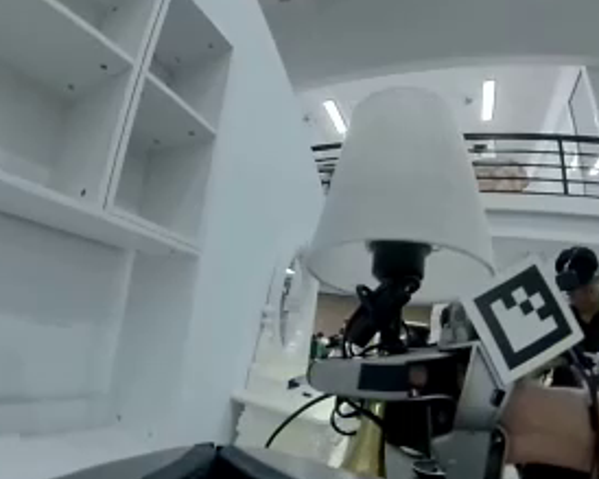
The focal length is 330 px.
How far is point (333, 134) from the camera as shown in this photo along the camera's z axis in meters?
6.023

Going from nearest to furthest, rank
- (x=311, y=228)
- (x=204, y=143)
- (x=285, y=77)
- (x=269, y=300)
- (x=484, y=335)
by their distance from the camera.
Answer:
(x=484, y=335) < (x=204, y=143) < (x=269, y=300) < (x=285, y=77) < (x=311, y=228)

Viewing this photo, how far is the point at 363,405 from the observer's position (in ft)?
0.801

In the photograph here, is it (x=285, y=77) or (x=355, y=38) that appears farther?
(x=355, y=38)

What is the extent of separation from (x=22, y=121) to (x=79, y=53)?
0.207 m

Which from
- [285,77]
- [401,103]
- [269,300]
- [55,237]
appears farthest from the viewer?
[285,77]

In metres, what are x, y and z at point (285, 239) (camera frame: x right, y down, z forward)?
(-0.079, -0.001, 1.899)

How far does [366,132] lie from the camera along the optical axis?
297 mm

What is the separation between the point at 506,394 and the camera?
0.192m

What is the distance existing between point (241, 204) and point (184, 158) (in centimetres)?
55.7

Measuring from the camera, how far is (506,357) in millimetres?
195

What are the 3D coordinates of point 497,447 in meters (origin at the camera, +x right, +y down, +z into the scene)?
(0.149, 0.139, 0.202)

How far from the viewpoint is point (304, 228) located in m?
2.211

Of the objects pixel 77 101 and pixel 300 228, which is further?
pixel 300 228

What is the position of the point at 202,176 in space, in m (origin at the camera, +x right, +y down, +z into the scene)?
(-0.245, -0.169, 0.829)

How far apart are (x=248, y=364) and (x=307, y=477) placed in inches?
61.54

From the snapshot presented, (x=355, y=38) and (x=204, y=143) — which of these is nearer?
(x=204, y=143)

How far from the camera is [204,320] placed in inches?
46.08

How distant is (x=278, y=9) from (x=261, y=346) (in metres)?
5.352

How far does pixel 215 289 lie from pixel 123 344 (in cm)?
47.4

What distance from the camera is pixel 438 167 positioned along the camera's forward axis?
26.5 centimetres

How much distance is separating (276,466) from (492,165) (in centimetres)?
517.0

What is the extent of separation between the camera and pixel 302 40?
16.069 feet
